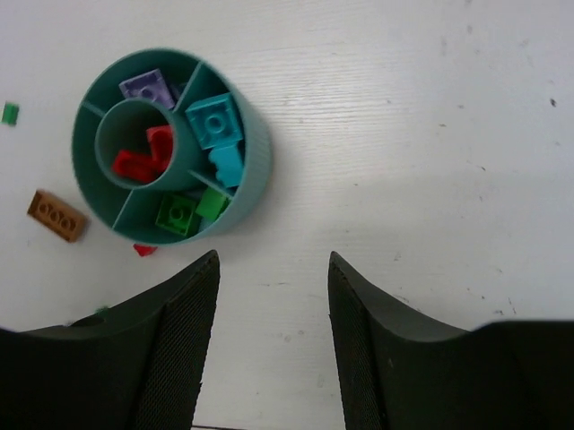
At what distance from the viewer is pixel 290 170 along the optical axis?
1.118 ft

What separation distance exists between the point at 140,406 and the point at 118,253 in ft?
1.136

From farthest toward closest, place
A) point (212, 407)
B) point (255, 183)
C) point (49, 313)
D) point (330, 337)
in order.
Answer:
point (49, 313) → point (212, 407) → point (330, 337) → point (255, 183)

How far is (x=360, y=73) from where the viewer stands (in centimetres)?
32.3

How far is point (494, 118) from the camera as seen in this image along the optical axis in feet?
0.995

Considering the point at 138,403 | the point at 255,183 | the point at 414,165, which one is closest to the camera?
the point at 138,403

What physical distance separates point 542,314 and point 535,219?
0.085 meters

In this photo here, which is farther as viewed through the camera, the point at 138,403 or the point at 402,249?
the point at 402,249

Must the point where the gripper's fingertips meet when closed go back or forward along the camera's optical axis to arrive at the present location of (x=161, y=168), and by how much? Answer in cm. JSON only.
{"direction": "forward", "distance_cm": 12.3}

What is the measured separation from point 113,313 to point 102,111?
0.801 ft

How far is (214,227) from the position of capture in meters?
0.263

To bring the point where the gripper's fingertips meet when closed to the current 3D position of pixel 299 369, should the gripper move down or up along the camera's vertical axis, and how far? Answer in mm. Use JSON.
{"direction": "down", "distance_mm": 133}

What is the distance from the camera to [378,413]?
72 mm

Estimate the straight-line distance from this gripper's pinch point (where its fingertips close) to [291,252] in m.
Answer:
0.197

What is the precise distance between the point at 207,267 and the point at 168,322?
0.042 meters

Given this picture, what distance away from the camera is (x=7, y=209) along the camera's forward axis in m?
0.408

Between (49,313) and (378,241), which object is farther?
(49,313)

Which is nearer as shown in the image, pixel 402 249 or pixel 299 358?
pixel 402 249

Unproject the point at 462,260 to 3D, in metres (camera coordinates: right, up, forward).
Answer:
(0.158, -0.036, 0.315)

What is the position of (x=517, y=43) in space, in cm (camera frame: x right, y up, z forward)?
(19.7, 15.1, 29.6)

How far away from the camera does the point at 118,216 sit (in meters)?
0.272

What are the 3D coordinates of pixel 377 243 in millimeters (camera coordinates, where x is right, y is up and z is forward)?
(84, -21, 329)

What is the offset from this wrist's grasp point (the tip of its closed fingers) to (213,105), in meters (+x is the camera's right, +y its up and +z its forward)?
(-0.046, 0.099, 0.103)

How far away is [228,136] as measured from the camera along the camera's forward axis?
26.2cm

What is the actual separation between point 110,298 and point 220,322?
130mm

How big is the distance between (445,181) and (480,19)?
14.2cm

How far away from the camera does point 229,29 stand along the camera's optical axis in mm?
344
